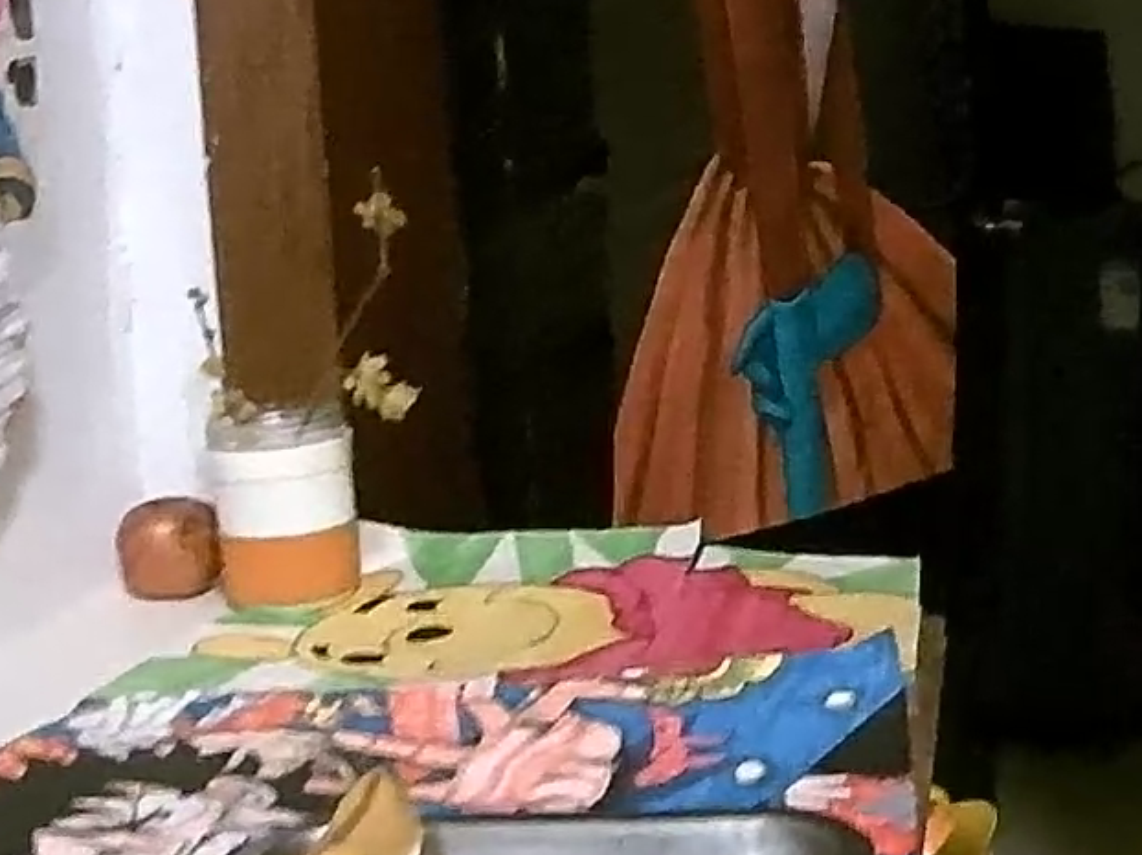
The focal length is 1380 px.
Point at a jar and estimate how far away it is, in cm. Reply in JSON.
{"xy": [283, 501], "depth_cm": 74.3}
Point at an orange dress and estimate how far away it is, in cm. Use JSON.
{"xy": [783, 202], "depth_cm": 119.1}
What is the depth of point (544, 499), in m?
1.06
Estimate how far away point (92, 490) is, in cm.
82.8
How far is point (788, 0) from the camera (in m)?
1.16
